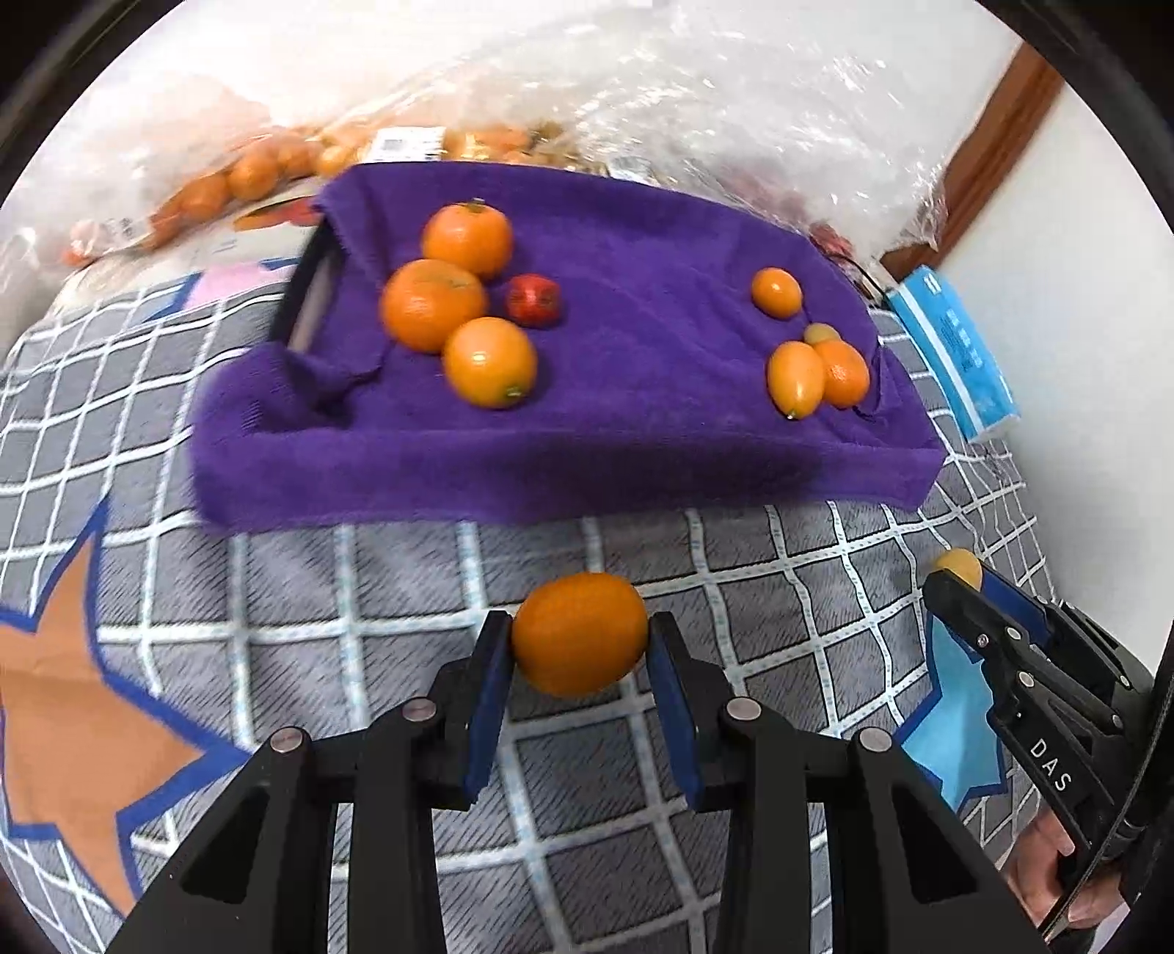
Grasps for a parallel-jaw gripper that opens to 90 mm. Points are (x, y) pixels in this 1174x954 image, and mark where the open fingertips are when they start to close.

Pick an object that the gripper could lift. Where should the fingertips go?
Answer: [[406, 387], [567, 387]]

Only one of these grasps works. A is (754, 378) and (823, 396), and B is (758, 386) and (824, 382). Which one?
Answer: A

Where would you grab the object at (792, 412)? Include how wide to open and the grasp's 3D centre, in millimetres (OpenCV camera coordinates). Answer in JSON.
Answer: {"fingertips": [[742, 368], [832, 402]], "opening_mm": 60, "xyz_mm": [109, -64, 209]}

